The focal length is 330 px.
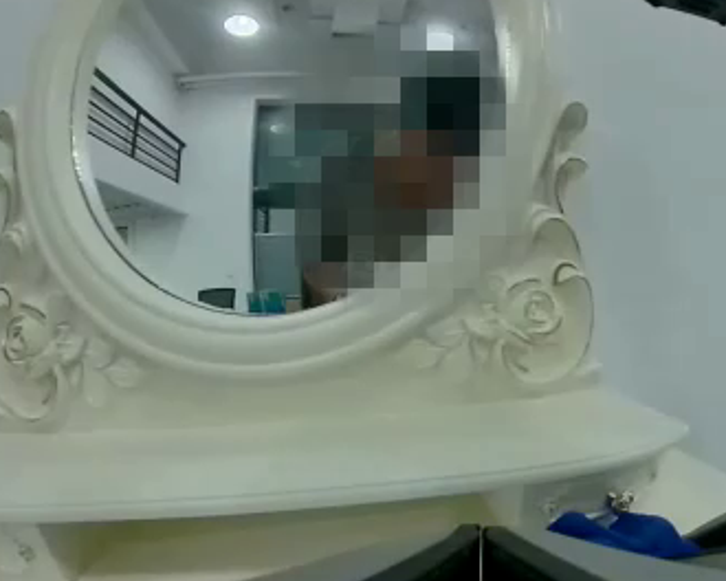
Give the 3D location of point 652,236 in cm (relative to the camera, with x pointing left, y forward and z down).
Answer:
(-37.6, 34.0, -9.5)

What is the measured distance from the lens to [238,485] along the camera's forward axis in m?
0.205

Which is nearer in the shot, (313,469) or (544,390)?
(313,469)

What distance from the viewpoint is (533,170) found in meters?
0.291

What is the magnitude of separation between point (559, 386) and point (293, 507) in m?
0.289

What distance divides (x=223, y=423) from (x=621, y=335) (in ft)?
1.560

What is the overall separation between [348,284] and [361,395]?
10.1 cm

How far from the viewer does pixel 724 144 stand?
0.340 metres

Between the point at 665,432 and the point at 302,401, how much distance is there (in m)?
0.338

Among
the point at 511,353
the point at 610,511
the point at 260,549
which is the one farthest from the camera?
the point at 511,353

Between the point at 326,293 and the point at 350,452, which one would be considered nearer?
the point at 350,452

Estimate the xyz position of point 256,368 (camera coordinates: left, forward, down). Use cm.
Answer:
(9.3, 28.7, 6.3)

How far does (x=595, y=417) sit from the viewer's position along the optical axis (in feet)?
0.817

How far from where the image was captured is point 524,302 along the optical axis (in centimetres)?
29.4

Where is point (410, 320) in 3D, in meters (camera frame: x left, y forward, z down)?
(-0.041, 0.292, 0.026)

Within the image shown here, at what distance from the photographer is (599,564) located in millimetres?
47

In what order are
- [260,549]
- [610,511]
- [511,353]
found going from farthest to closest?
[511,353] → [260,549] → [610,511]

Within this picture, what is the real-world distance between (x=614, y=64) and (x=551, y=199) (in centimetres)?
25.0

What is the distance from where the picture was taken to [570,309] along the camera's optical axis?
0.305m

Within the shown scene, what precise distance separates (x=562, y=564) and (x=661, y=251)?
480 millimetres

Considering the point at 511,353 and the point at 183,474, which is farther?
the point at 511,353

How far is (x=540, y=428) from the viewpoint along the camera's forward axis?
0.242 meters

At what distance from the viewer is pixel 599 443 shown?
7.80 inches
